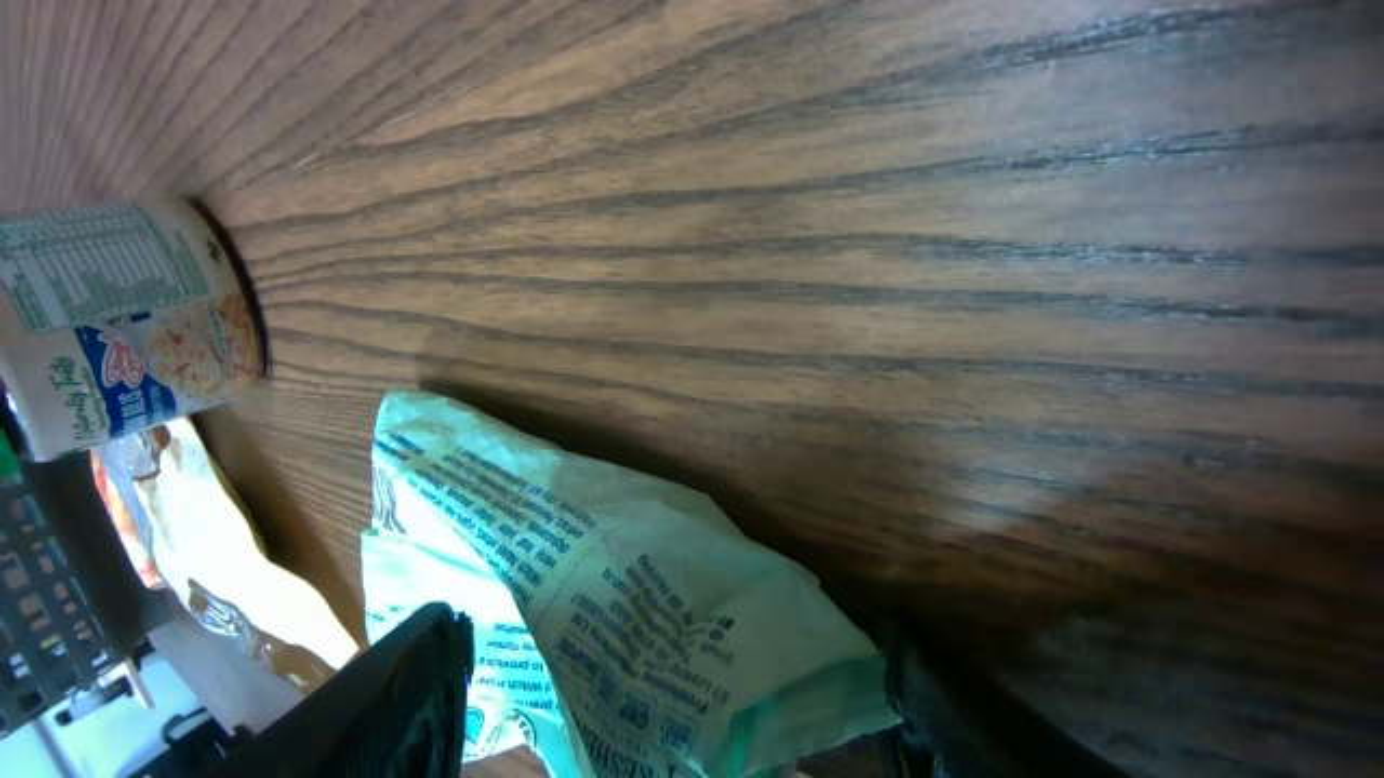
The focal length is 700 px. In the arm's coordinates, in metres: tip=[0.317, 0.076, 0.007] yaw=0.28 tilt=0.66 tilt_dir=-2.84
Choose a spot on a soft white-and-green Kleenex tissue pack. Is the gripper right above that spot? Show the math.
Soft white-and-green Kleenex tissue pack: pixel (675, 662)
Going straight down, the gripper lands at: (684, 643)
Offset right in the image ≈ 0.007 m
Offset up in the image ≈ 0.009 m (as if seen from straight overhead; perspective puts the point's pixel below the landing spot)
Image right, in the arm's axes = (cos(yaw), sin(yaw)) = (cos(0.28), sin(0.28)) = (0.961, 0.276)
Image up, in the arm's axes = (-sin(yaw), cos(yaw)) = (-0.276, 0.961)
Move = offset right * image right + offset up * image up = 0.007 * (0.961, 0.276) + 0.009 * (-0.276, 0.961) = (0.004, 0.011) m
Goal = tip + move = (0.317, 0.076) + (0.004, 0.011) = (0.321, 0.087) m
Length of the move = sqrt(0.004^2 + 0.011^2) = 0.012 m
Lined up (within 0.02 m)? 0.012 < 0.02, so yes
